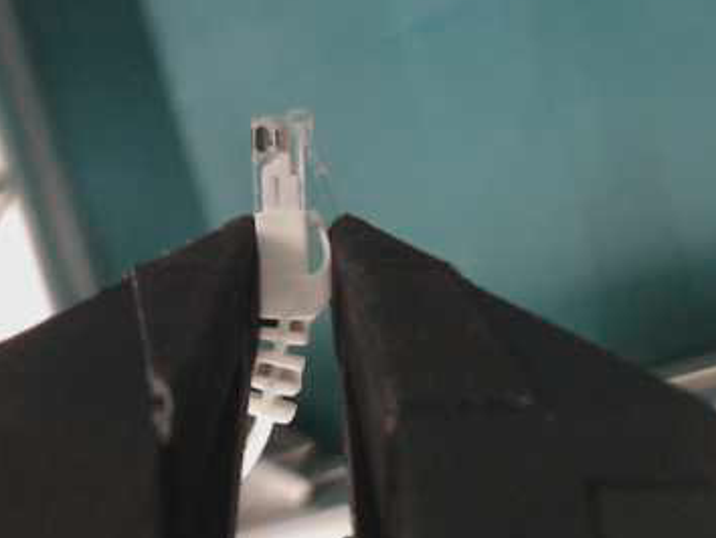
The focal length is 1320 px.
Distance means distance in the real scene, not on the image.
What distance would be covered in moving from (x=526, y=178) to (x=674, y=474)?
6.00 inches

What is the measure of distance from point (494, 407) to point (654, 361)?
0.153m

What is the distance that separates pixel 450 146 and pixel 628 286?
4.0cm

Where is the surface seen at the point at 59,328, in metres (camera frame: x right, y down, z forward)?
(-0.023, 0.005, 0.103)

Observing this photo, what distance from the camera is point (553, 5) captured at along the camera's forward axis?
0.228 m

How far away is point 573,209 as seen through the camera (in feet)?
0.761

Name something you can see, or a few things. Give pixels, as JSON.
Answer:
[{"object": "cable", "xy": [288, 257]}]

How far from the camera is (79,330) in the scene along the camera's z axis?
0.336ft

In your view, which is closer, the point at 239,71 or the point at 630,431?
the point at 630,431

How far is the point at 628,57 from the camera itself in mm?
229

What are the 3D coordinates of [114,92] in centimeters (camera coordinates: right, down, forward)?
(-4.4, -3.2, 23.4)

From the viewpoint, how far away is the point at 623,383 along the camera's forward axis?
95mm

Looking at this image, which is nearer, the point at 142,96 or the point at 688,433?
the point at 688,433

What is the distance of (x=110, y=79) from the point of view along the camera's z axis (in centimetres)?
23.4

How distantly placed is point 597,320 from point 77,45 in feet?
0.344

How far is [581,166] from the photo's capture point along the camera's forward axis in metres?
0.231

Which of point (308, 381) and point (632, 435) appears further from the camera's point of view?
point (308, 381)

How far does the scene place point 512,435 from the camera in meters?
0.086
